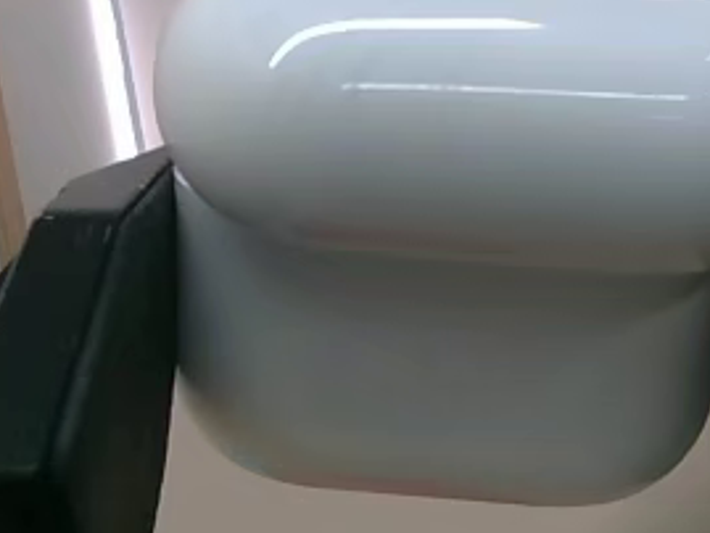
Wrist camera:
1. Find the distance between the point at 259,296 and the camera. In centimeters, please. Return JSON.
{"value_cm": 9}
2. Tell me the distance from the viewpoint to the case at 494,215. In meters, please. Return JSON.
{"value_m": 0.08}
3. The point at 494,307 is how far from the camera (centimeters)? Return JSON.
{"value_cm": 9}
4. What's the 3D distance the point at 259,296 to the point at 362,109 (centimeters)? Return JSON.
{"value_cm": 2}
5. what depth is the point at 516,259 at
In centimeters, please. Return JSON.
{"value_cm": 8}
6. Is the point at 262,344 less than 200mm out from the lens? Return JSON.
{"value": true}
